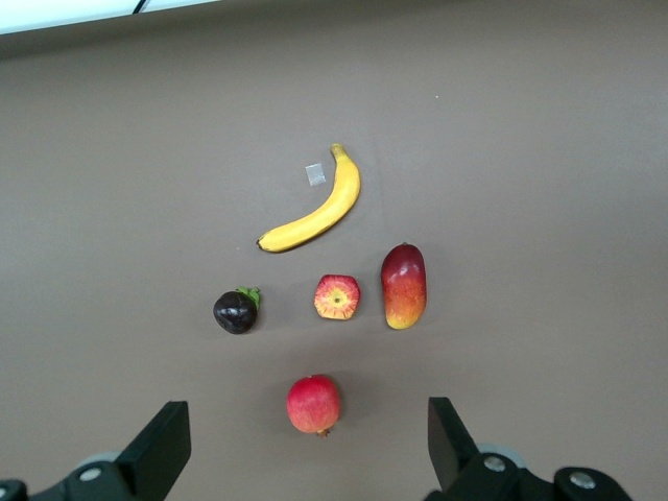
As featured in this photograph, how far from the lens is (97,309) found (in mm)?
618

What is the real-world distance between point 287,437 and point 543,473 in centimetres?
40.0

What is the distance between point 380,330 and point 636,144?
47.4 cm

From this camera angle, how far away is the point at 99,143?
0.608 meters

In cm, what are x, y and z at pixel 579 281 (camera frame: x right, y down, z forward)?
(36.8, 4.0, 60.9)

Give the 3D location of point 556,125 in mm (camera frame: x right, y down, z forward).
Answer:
(329, -194, 601)

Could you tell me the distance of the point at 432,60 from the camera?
1.963 feet

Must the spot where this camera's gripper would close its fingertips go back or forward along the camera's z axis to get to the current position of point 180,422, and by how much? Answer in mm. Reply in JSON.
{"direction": "back", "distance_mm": 22}

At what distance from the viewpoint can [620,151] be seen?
0.602m

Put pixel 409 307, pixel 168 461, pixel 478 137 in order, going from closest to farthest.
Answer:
pixel 168 461 < pixel 409 307 < pixel 478 137

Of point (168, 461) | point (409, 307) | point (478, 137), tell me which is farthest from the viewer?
point (478, 137)

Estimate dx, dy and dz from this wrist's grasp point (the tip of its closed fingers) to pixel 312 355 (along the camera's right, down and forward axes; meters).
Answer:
(-0.027, 0.091, 0.454)

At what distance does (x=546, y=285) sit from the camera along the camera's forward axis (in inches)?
24.01

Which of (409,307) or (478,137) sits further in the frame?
(478,137)

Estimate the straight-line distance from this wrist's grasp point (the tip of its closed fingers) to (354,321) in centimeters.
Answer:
45.5

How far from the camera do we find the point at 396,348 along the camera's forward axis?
61.7 cm

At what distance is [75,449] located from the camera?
2.055 feet

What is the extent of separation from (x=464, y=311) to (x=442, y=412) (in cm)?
50.4

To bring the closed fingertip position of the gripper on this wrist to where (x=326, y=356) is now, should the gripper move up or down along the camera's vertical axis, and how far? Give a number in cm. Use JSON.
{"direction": "down", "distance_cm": 9.3}

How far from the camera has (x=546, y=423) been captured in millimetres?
618

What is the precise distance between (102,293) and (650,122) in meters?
0.868

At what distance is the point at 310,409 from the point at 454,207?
0.360 meters

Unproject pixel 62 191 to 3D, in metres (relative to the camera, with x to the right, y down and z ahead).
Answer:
(-0.420, -0.097, 0.611)

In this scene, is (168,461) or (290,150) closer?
(168,461)

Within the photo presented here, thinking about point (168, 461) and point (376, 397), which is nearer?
point (168, 461)

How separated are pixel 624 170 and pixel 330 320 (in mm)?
498

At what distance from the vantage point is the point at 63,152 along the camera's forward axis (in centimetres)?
60.9
